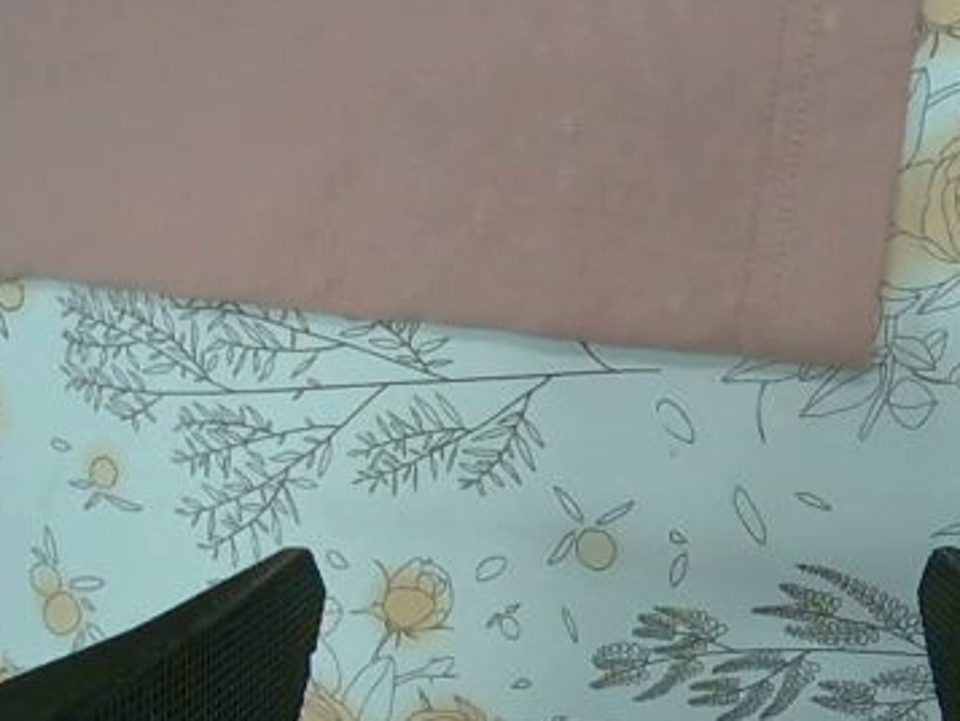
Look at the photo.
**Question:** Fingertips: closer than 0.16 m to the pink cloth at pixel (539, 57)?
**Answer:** Yes

